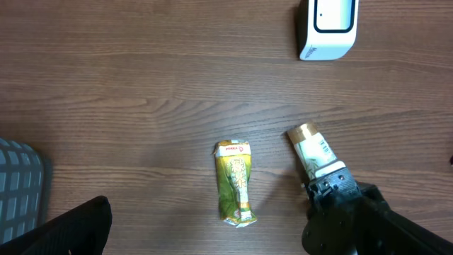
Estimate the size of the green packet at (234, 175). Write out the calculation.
True size ≈ 13.6 cm
Edges: (231, 140), (239, 226)
Size in pixels = √((239 - 231)² + (226 - 140)²) = 86 px
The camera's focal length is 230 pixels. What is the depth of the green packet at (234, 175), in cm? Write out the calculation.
Distance = focal length · true size / size in pixels = 230 · 13.6 / 86 = 36.4 cm
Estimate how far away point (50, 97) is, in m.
0.41
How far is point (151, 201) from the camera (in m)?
0.39
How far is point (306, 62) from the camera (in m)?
0.45
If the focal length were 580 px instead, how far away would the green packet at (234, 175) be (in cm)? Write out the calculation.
Distance = focal length · true size / size in pixels = 580 · 13.6 / 86 = 91.7 cm
